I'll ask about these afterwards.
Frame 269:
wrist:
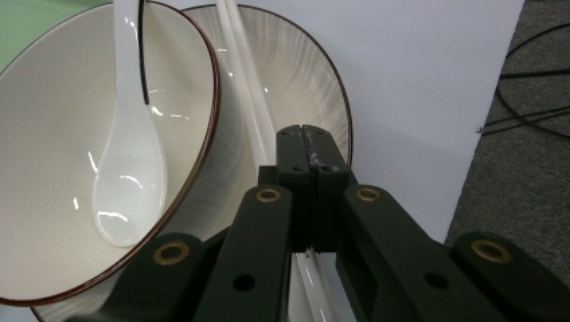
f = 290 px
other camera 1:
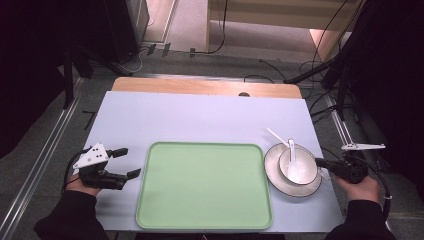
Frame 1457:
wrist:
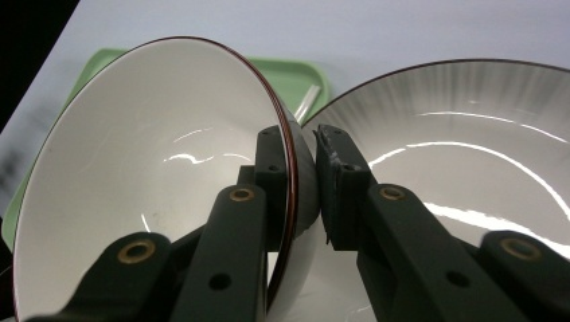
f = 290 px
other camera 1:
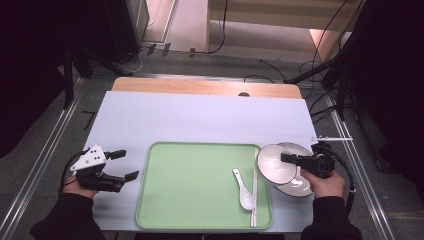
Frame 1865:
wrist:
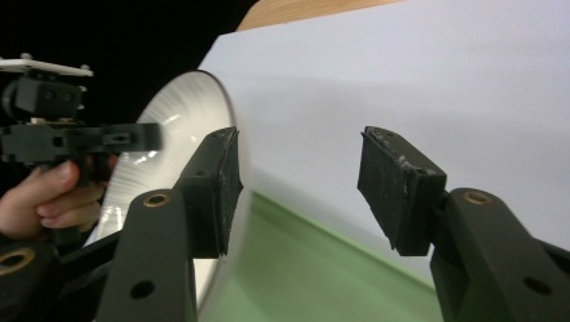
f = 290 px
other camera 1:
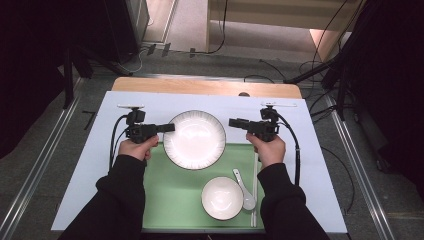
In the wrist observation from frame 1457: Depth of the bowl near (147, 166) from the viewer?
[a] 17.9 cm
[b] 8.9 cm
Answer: [a]
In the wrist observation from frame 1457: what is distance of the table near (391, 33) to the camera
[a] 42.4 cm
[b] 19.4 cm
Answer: [b]
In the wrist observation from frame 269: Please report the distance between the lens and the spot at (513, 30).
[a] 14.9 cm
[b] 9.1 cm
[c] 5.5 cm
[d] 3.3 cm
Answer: [a]
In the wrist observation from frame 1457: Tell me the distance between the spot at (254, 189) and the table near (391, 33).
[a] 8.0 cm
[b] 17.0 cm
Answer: [b]
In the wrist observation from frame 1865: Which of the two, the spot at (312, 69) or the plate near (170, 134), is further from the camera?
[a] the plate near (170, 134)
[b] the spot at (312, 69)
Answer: [b]
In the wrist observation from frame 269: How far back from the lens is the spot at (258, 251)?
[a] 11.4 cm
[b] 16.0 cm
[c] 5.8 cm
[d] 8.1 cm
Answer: [c]
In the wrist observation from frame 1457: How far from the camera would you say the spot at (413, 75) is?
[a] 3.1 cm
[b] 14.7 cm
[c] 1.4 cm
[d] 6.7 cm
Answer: [b]
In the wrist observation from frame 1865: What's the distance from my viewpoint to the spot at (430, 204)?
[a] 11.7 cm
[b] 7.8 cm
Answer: [b]
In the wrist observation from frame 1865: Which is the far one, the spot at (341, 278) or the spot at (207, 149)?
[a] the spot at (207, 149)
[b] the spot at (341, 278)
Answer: [b]
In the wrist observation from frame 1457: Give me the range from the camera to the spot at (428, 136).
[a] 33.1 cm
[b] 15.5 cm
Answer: [b]
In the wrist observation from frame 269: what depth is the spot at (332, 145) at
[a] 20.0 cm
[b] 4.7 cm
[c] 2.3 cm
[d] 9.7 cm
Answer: [d]
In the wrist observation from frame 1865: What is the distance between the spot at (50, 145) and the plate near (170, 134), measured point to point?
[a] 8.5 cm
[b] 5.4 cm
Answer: [a]
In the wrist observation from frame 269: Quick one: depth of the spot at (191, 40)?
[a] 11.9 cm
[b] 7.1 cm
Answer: [a]
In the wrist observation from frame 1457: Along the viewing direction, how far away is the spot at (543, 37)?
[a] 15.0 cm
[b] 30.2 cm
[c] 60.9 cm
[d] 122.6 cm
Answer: [a]
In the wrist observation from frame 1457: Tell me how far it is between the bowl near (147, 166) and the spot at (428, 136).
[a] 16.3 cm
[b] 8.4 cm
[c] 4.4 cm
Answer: [a]
